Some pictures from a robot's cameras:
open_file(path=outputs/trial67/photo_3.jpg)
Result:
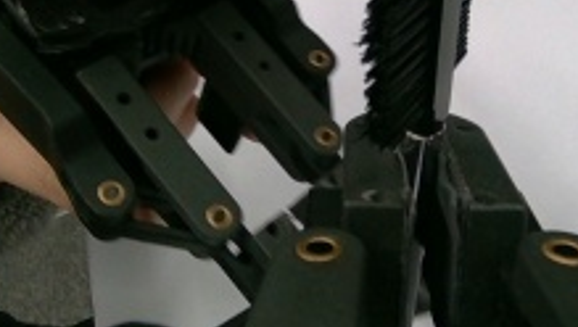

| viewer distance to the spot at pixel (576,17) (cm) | 31.4 |
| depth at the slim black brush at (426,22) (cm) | 7.9 |
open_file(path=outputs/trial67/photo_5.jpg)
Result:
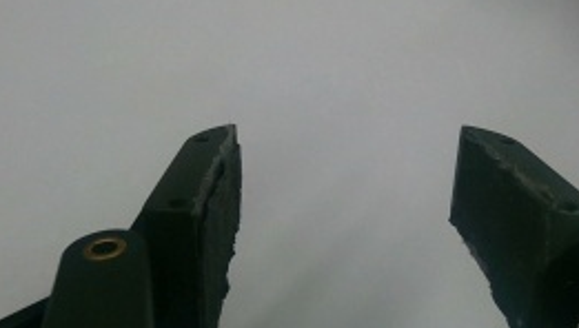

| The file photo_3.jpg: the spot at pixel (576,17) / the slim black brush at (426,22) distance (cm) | 28.6 |
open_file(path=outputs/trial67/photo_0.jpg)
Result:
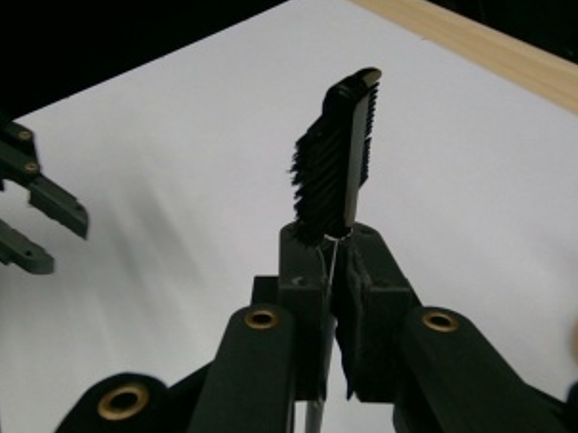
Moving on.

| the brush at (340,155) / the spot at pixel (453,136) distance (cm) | 31.2 |
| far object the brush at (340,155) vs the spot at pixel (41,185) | spot at pixel (41,185) |
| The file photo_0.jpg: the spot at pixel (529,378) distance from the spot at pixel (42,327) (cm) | 32.9 |
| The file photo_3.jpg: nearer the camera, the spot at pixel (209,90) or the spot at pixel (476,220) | spot at pixel (476,220) |
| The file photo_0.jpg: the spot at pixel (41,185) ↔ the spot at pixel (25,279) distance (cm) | 14.0 |
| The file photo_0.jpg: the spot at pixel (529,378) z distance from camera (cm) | 23.4 |
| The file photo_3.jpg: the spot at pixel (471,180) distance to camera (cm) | 7.9 |
